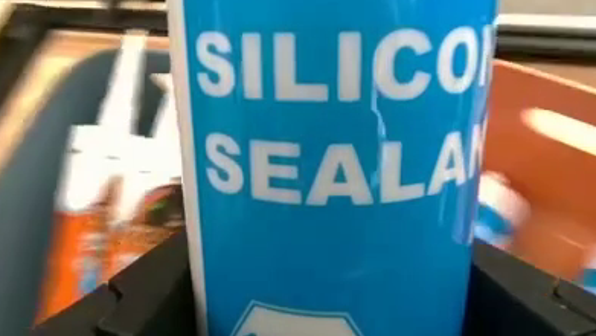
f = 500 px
### Distance of the spot at pixel (293, 225) from the lens in millimetres?
Roughly 62 millimetres.

### What's the distance from my viewpoint to the blue silicone sealant tube at (331, 139) in millimetres?
That's 58 millimetres.

### From this vantage point, how far off is the spot at pixel (466, 226) in millimetres?
About 72 millimetres.

### Give me the depth of the spot at pixel (351, 247). (Unit: millimetres)
I'd estimate 63 millimetres.

